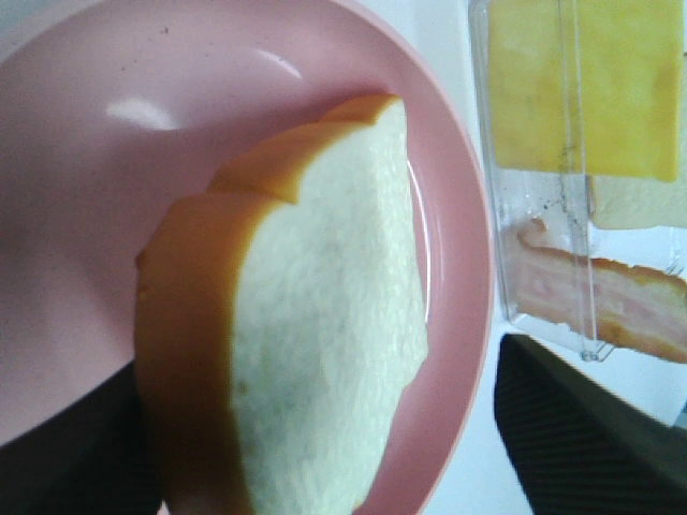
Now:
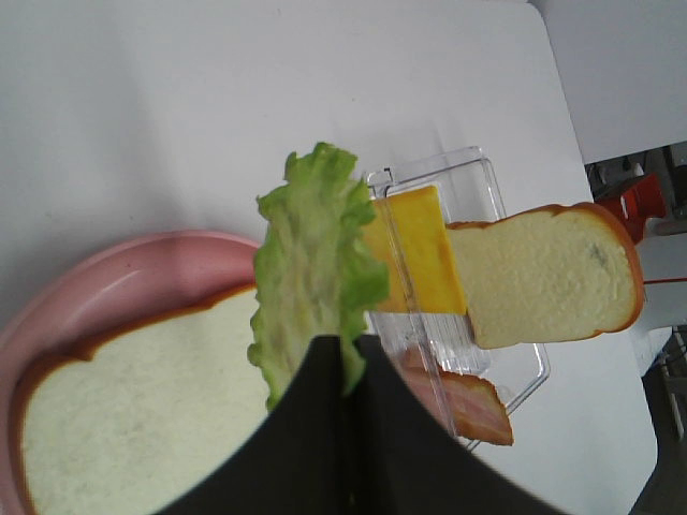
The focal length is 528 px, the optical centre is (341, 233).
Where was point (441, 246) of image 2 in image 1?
[666, 70]
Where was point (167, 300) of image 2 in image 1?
[235, 111]
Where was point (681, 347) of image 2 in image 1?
hidden
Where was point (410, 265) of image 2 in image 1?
[587, 100]
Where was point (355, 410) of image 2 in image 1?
on the gripper
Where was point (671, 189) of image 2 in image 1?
out of view
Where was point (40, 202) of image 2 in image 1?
out of view
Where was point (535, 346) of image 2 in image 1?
[672, 230]
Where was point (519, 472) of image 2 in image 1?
[598, 369]
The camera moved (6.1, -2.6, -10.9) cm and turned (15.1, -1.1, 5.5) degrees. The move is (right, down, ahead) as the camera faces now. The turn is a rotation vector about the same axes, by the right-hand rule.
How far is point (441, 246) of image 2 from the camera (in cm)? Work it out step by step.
Match in image 1: (666, 70)
Lens distortion: small
With the camera's turn undone = (666, 70) rotated by (-15.1, 1.1, -5.5) degrees = (653, 184)
Shift in x = 653 − 441 = 212 px
Pixels from centre = 653 − 341 = 312 px
Depth = (focal length × move right − pixels from centre × move ahead) ÷ shift = (528 × 6.1 − 312 × (-10.9)) ÷ 212 = (3220.8 − (-3400.8)) ÷ 212 = 6621.6 ÷ 212 = 31.2 cm
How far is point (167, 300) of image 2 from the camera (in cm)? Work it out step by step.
Match in image 1: (235, 111)
Lens distortion: small
With the camera's turn undone = (235, 111) rotated by (-15.1, 1.1, -5.5) degrees = (244, 262)
Shift in x = 244 − 167 = 77 px
Pixels from centre = 244 − 341 = -97 px
Depth = (focal length × move right − pixels from centre × move ahead) ÷ shift = (528 × 6.1 − (-97) × (-10.9)) ÷ 77 = (3220.8 − 1057.3) ÷ 77 = 2163.5 ÷ 77 = 28.1 cm
